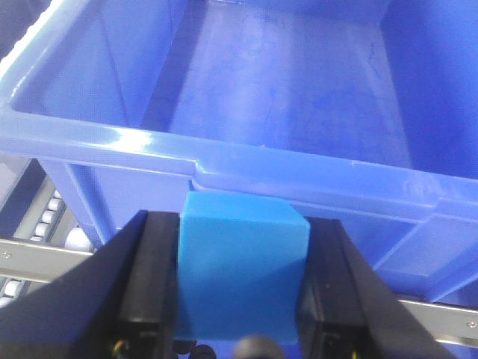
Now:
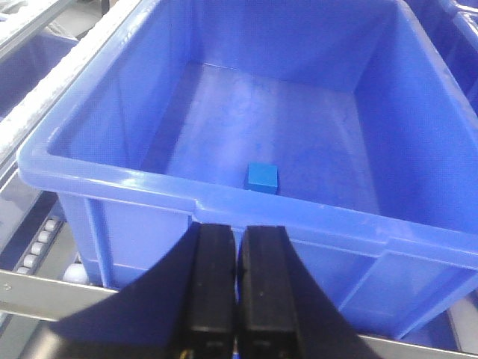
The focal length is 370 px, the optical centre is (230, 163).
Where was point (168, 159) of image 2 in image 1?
[172, 111]
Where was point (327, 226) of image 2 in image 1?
[360, 188]
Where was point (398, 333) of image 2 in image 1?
[436, 295]
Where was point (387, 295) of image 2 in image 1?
[425, 260]
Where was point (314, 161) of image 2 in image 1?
[335, 105]
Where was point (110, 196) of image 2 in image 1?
[95, 160]
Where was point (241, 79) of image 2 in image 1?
[252, 15]
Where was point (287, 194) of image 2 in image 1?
[307, 147]
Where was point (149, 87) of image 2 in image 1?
[145, 27]
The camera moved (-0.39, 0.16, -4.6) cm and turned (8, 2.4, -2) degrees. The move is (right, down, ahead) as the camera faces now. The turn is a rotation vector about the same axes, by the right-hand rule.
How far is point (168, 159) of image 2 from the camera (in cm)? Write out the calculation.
In image 1: (172, 111)
Lens distortion: small
Without the rotation = (172, 111) rotated by (-8, -2.4, 2) degrees = (158, 161)
Shift in x = 158 - 168 = -10 px
Pixels from centre = 158 - 230 = -72 px
Depth = (focal length × move right - pixels from centre × move ahead) / shift = (370 × (-0.39) - (-72) × (-4.6)) / (-10) = (-144.3 - 331.2) / (-10) = -475.5 / (-10) = 47.5 cm
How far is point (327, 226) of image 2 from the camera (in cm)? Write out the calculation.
In image 1: (360, 188)
Lens distortion: small
Without the rotation = (360, 188) rotated by (-8, -2.4, 2) degrees = (343, 244)
Shift in y = 244 - 226 = 18 px
Pixels from centre = 244 - 163 = 81 px
Depth = (focal length × move down - pixels from centre × move ahead) / shift = (370 × 0.16 - 81 × (-4.6)) / 18 = (59.2 - (-372.6)) / 18 = 431.8 / 18 = 24.0 cm
